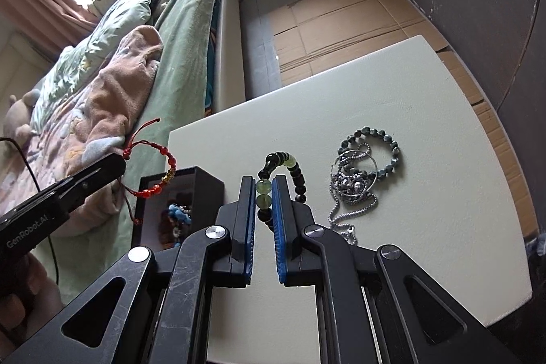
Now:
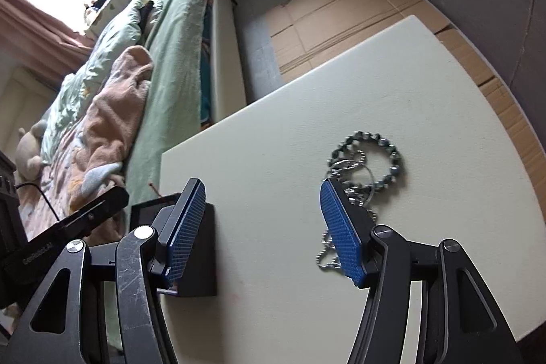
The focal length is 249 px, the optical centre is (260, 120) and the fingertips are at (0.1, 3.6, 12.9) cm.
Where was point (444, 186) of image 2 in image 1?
[436, 181]
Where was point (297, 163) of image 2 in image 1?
[306, 150]
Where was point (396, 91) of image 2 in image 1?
[399, 98]
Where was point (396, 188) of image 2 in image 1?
[395, 178]
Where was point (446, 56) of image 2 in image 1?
[446, 74]
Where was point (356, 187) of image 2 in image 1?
[361, 173]
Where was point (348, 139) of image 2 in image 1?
[357, 132]
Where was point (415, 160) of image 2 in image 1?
[413, 156]
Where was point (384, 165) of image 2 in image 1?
[387, 157]
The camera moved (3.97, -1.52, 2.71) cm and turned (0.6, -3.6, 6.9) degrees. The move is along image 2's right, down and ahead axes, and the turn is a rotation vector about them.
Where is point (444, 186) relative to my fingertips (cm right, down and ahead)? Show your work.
In image 1: (436, 181)
Lens distortion: too large to triangulate
Depth by eye ≈ 15.9 cm
Right of the camera ≈ 15.2 cm
Down from the camera ≈ 5.4 cm
Offset = (right, down, depth) - fingertips = (15.2, 5.4, 15.9) - (0.1, 3.6, 12.9) = (15.1, 1.8, 3.0) cm
Between the fingers? no
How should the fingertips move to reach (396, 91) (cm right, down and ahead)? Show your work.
In image 1: (399, 98)
Lens distortion: too large to triangulate
Depth by eye ≈ 22.4 cm
Right of the camera ≈ 13.7 cm
Down from the camera ≈ -3.0 cm
Offset = (right, down, depth) - fingertips = (13.7, -3.0, 22.4) - (0.1, 3.6, 12.9) = (13.6, -6.6, 9.5) cm
Between the fingers? no
